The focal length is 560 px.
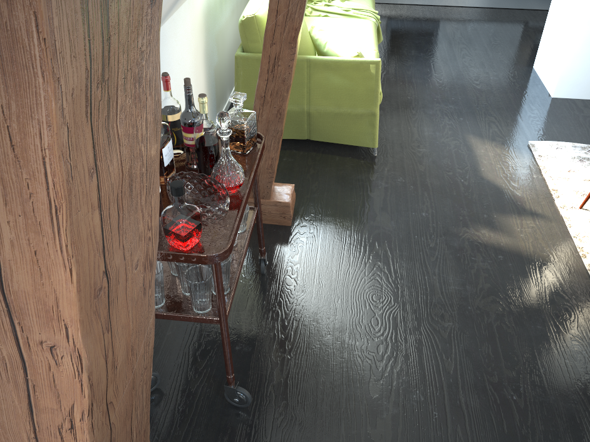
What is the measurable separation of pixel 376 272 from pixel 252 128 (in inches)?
38.4

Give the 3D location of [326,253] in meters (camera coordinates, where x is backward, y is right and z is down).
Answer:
(-2.72, 0.15, 0.16)

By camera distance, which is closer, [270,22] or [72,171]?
[72,171]

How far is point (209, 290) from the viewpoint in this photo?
1.80 metres

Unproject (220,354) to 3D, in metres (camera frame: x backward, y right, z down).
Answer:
(-2.21, -0.30, 0.53)

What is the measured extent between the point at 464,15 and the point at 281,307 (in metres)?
4.65

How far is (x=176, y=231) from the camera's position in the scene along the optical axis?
1581mm

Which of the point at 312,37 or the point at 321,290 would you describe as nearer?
the point at 321,290

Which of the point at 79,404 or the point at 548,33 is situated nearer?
the point at 79,404

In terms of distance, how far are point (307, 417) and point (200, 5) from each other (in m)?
2.30

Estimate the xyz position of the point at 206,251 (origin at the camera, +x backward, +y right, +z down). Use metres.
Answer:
(-1.63, -0.26, 0.09)

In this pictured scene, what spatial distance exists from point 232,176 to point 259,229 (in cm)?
64

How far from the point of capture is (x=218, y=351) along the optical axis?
2.23 meters

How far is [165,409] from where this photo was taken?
2013mm

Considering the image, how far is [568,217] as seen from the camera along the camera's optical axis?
2.97m

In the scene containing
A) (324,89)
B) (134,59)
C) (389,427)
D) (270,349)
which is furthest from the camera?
(324,89)

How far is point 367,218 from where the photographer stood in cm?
295

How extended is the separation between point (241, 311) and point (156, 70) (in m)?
2.11

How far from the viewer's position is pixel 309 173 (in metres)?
3.31

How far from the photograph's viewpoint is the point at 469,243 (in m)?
2.80

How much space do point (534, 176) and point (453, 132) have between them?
656mm

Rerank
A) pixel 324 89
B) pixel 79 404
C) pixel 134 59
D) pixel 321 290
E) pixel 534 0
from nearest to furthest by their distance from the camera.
pixel 134 59 → pixel 79 404 → pixel 321 290 → pixel 324 89 → pixel 534 0

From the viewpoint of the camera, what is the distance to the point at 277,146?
2.64 m
